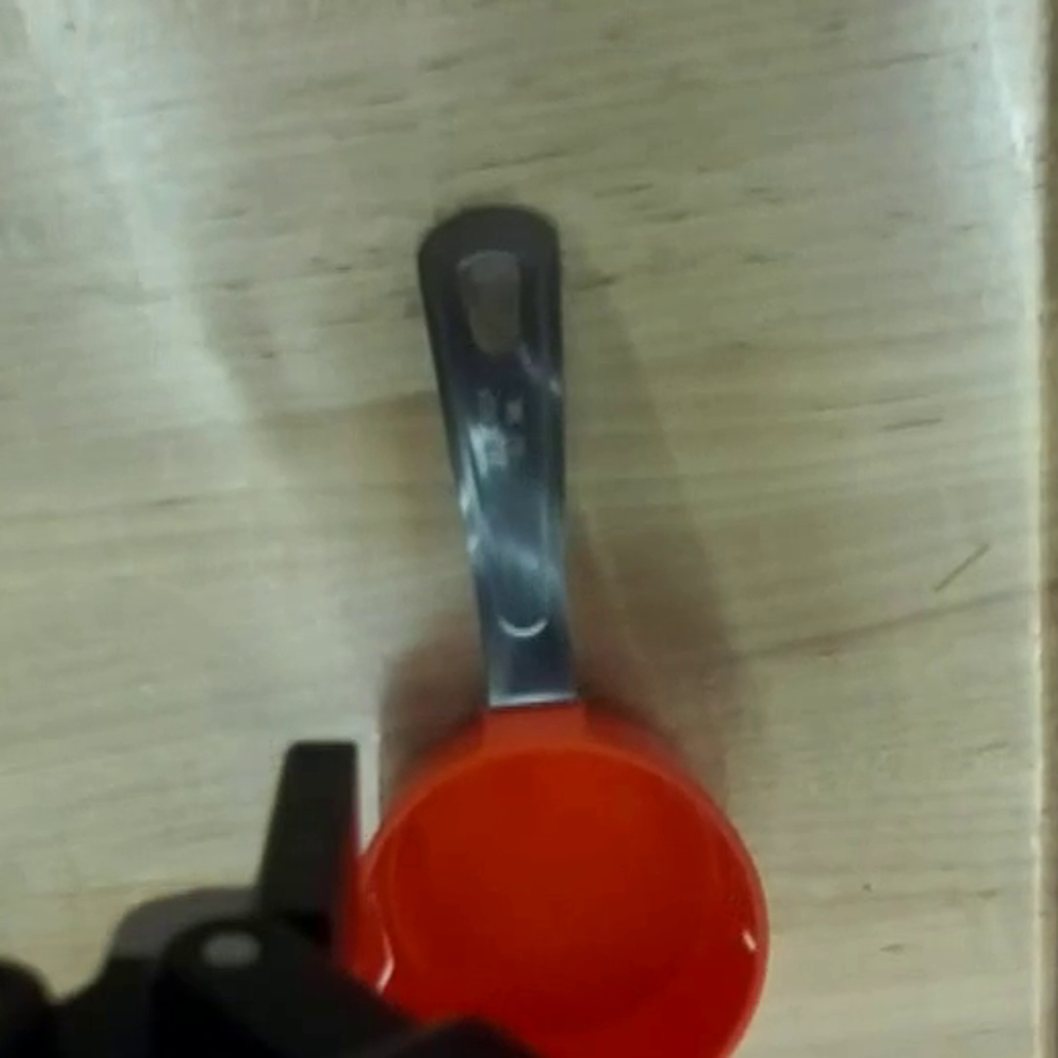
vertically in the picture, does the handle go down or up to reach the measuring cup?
down

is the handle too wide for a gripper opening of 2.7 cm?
no

